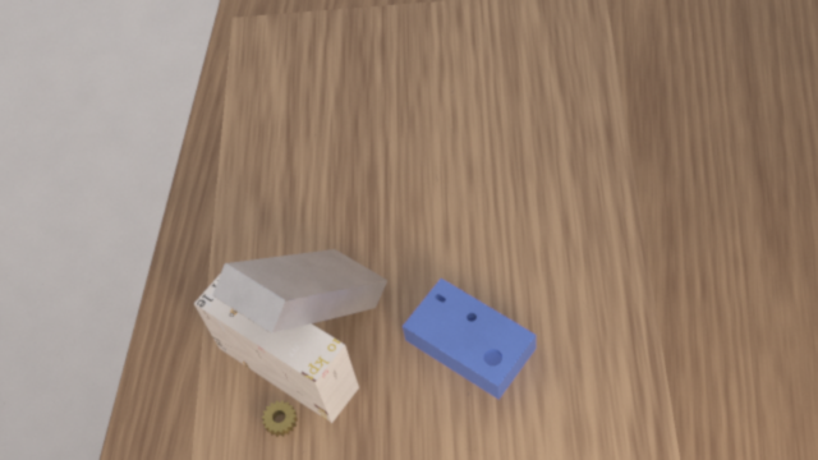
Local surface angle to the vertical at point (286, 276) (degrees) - 39 deg
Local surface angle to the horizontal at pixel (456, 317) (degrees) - 0 deg
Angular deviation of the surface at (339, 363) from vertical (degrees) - 1 deg
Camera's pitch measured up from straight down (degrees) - 32 deg
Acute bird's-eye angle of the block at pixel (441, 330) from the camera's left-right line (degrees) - 37 deg
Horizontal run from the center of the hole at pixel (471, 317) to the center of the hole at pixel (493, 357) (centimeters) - 3 cm
